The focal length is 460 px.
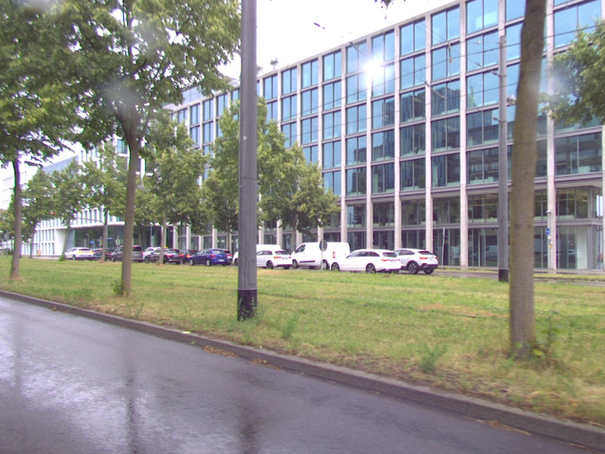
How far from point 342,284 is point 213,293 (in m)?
4.28

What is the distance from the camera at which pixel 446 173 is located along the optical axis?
43424mm

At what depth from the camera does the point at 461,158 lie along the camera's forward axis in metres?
41.9

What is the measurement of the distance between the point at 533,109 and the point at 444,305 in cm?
551

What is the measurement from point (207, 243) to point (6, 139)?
6269 cm

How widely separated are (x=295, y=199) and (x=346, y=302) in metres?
30.2

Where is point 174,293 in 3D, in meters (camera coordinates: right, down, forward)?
(-3.55, 1.81, 13.32)

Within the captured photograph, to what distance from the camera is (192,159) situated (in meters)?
33.4

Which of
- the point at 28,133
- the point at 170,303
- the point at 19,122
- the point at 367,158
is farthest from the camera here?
the point at 367,158

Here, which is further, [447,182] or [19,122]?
[447,182]

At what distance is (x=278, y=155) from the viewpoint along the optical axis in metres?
25.0

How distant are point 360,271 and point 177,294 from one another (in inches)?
439

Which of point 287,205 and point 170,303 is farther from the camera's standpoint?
point 287,205

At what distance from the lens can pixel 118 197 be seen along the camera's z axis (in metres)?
39.6

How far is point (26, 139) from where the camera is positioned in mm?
17590

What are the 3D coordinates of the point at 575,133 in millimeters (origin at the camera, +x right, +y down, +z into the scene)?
(21766, -7279, 35000)

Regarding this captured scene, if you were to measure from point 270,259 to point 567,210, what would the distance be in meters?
26.0

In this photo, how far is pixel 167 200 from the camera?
1303 inches

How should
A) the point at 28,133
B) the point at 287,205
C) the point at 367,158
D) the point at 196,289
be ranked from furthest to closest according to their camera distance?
1. the point at 367,158
2. the point at 287,205
3. the point at 28,133
4. the point at 196,289

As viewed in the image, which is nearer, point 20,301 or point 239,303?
point 239,303

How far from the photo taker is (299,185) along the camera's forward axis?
1627 inches

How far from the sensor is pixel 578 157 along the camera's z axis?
3482 centimetres

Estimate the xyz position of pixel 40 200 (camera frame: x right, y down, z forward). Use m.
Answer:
(-29.01, -2.83, 54.61)
